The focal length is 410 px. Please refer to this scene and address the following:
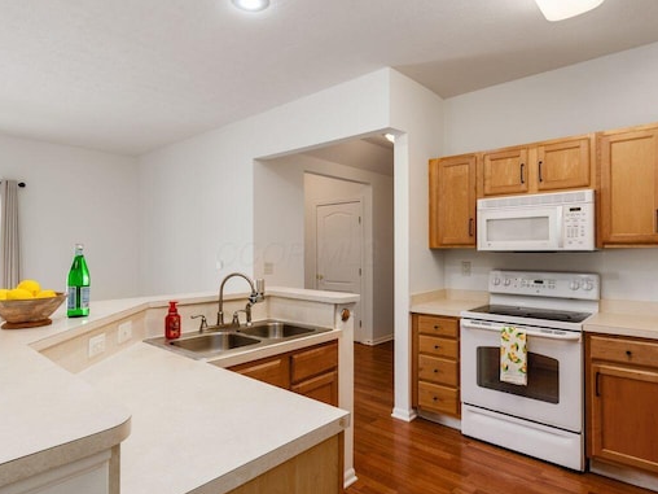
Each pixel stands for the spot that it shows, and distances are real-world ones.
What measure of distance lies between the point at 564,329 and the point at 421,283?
1092mm

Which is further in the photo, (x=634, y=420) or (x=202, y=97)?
(x=202, y=97)

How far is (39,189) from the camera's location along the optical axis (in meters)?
4.52

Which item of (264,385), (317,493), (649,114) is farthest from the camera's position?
(649,114)

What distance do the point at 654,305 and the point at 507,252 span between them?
0.96 m

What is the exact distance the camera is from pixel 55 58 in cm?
265

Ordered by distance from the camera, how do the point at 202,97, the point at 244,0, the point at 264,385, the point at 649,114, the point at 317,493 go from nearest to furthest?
the point at 317,493
the point at 264,385
the point at 244,0
the point at 649,114
the point at 202,97

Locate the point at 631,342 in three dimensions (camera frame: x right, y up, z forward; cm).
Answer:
(166, -53, 239)

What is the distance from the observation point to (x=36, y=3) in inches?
81.3

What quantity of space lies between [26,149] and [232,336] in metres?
3.94

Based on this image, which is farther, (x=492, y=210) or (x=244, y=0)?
(x=492, y=210)

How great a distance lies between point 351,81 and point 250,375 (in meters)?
2.37

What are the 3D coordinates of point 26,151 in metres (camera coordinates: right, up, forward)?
(-3.46, 1.09, 4.44)

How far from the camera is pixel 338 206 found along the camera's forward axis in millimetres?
5672

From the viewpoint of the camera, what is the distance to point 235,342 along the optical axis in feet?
7.63

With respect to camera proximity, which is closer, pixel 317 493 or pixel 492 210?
pixel 317 493

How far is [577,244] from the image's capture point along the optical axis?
2.74 meters

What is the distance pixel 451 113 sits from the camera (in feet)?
12.4

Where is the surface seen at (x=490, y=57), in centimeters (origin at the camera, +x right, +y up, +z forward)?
(112, 132, 299)

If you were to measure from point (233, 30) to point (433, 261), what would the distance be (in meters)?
2.33

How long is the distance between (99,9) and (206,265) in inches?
107

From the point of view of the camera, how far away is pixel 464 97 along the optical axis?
146 inches

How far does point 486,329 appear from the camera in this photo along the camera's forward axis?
2.81m
